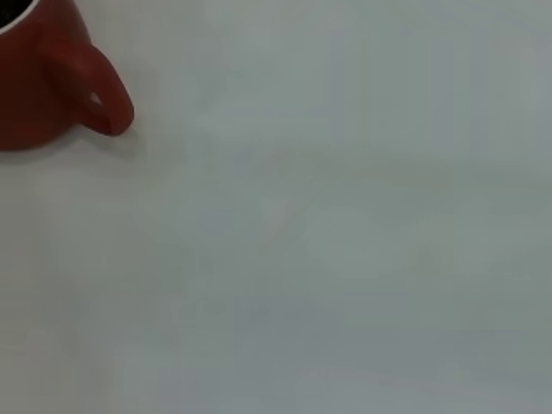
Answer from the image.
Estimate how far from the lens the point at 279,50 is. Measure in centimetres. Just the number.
61.9

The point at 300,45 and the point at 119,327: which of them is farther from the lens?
point at 300,45

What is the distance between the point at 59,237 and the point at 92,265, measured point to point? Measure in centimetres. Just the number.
2.5

